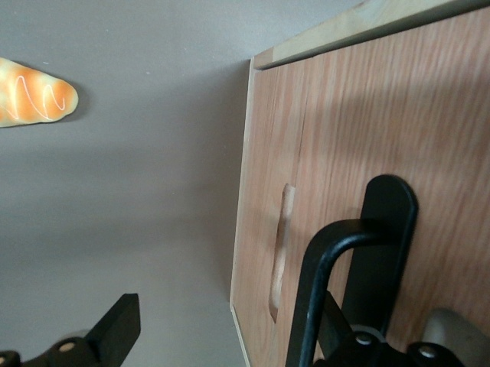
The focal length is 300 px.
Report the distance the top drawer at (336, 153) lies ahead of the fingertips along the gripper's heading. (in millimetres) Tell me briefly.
Roughly 14 mm.
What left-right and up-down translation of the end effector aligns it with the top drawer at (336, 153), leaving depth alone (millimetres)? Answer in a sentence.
The offset is 62 mm right and 70 mm up.
